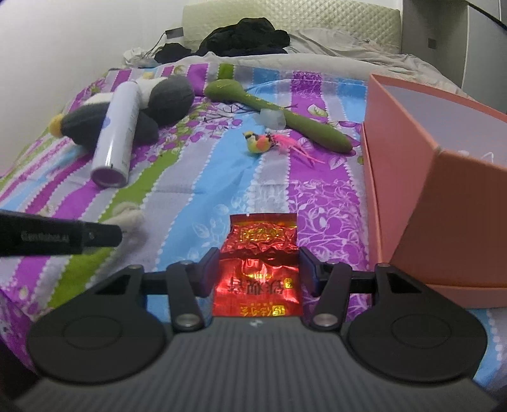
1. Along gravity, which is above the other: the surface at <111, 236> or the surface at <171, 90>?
It's the surface at <171, 90>.
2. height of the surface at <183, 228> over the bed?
It's 0.0 centimetres up.
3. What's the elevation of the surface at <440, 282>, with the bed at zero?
It's 3.1 centimetres up.
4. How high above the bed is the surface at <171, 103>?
It's 5.3 centimetres up.
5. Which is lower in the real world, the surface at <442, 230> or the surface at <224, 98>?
The surface at <224, 98> is lower.
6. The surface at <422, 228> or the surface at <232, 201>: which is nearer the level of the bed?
It's the surface at <232, 201>.
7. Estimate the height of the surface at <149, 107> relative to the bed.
Its height is 6.0 centimetres.
